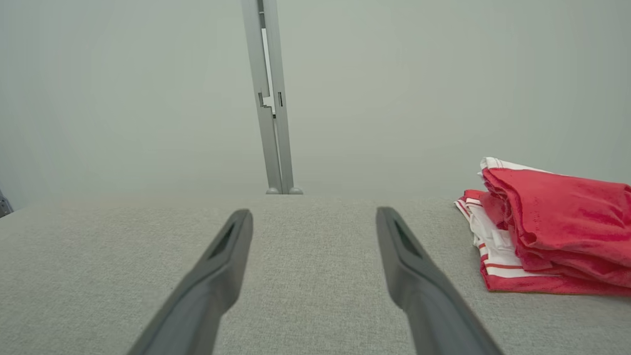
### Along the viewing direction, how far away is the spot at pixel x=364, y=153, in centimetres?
81.7 cm

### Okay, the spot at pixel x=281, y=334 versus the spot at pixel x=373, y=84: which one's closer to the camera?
the spot at pixel x=281, y=334

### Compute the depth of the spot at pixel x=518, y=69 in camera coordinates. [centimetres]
69.7 cm

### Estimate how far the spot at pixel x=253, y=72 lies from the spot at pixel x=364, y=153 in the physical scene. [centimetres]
34.6 cm

